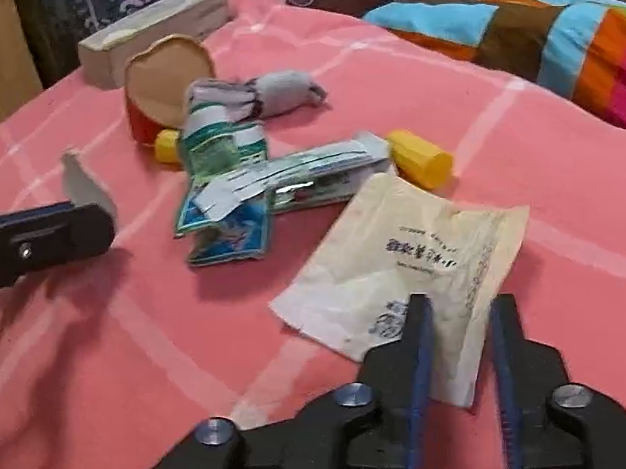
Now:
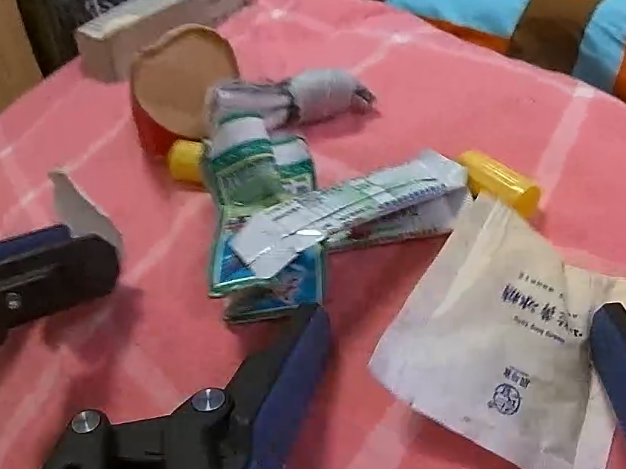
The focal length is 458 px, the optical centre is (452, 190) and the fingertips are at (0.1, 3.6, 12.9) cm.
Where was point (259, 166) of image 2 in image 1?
[221, 143]
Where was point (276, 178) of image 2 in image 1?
[235, 153]
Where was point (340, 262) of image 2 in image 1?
[284, 220]
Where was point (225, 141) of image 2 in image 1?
[195, 125]
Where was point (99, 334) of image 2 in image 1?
[92, 287]
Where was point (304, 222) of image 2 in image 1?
[250, 181]
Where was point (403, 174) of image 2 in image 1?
[337, 148]
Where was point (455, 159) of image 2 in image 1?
[383, 137]
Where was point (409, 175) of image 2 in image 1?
[342, 148]
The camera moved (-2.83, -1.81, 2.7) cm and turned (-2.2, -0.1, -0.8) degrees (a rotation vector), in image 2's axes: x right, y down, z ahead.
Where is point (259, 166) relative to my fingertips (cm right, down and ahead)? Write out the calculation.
Same point in image 1: (221, 143)
Lens distortion: too large to triangulate
Depth by eye ≈ 12.9 cm
Right of the camera ≈ -5.8 cm
Down from the camera ≈ -0.7 cm
From the fingertips = (right, down, depth) − fingertips = (-5.8, -0.7, 12.9) − (0.1, 3.6, 12.9) = (-5.9, -4.3, 0.0) cm
Is that point where the fingertips would close? no
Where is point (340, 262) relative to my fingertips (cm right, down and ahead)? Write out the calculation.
Same point in image 1: (284, 220)
Lens distortion: small
Without the rotation = (284, 220) rotated by (2.2, 0.1, 0.8) degrees = (285, 200)
Parallax in y = 200 − 262 = -62 px
Pixels from centre = 200 − 190 = 10 px
Depth = (focal length × move down − pixels from centre × move ahead) / parallax = (458 × (-1.81) − 10 × 2.7) / (-62) = (-828.98 − 27) / (-62) = -855.98 / (-62) = 13.8 cm
Right of the camera = (x − centre x) × depth / focal length = (340 − 452) × 13.8 / 458 = -3.4 cm
Down from the camera = (y − centre y) × depth / focal length = (262 − 190) × 13.8 / 458 = 2.2 cm
From the fingertips = (right, down, depth) − fingertips = (-3.4, 2.2, 13.8) − (0.1, 3.6, 12.9) = (-3.5, -1.4, 0.9) cm
Is that point where the fingertips would close? maybe
